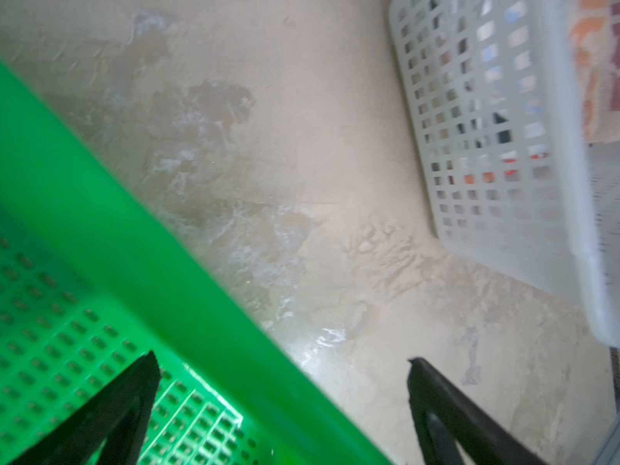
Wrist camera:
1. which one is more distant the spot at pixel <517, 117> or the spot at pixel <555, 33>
Depth comparison of the spot at pixel <517, 117> and the spot at pixel <555, 33>: the farther is the spot at pixel <517, 117>.
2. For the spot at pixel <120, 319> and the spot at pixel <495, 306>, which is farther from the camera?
Comparing the spot at pixel <495, 306> and the spot at pixel <120, 319>, the more distant object is the spot at pixel <495, 306>.
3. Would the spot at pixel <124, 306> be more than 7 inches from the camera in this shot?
No.
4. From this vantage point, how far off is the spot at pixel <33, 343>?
Looking through the camera, the spot at pixel <33, 343> is about 4.3 inches away.
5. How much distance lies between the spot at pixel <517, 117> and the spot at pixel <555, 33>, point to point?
The real-world distance between the spot at pixel <517, 117> and the spot at pixel <555, 33> is approximately 1.4 inches.
